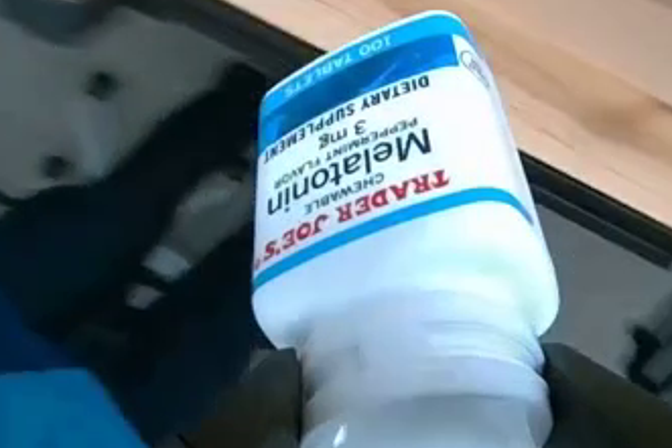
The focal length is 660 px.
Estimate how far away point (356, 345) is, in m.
0.096
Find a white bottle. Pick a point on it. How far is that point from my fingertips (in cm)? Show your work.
Where the fingertips would meet: pixel (423, 373), depth ≈ 10.9 cm
White bottle: pixel (402, 272), depth ≈ 10.0 cm
Ahead = object depth - fingertip depth = 10.0 - 10.9 = -0.9 cm
Right of the fingertips ≈ -0.4 cm
Down from the fingertips ≈ -1.7 cm
Distance = √(ahead² + right² + down²) = √((-0.9)² + (-0.4)² + (-1.7)²) = 2.0 cm
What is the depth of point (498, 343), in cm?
9.3
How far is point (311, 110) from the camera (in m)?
0.126
